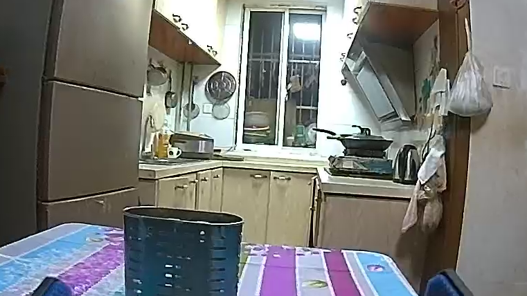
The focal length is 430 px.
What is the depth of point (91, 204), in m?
1.315
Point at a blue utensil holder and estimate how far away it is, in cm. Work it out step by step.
Location: (180, 255)
Opposite edges: (124, 263), (238, 273)
Span in pixels = sqrt((238 - 124)^2 + (273 - 263)^2) = 114 px
Physical span: about 14.3 cm
Depth = focal length * physical span / span in pixels = 430 * 14.3 / 114 = 53.9 cm
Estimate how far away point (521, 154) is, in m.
1.526
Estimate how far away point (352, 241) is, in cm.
191.3
